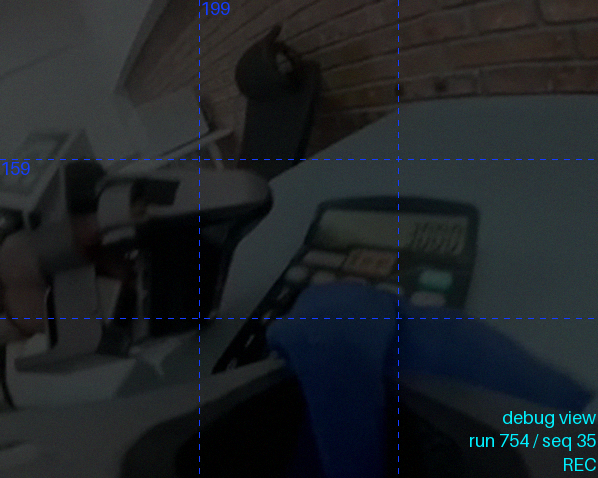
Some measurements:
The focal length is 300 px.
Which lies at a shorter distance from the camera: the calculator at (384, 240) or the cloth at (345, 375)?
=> cloth
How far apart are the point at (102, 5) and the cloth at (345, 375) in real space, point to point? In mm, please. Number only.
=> 2779
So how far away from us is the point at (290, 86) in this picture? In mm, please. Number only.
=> 676
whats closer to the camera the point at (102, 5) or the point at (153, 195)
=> point at (153, 195)
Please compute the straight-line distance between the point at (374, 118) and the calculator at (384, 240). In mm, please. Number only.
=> 666
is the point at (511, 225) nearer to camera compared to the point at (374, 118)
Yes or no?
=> Yes.
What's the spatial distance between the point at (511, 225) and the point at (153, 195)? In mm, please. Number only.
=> 250
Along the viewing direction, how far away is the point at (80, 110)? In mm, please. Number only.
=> 2717
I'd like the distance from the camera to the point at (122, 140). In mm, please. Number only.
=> 3020
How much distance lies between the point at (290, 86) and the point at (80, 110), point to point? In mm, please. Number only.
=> 3205
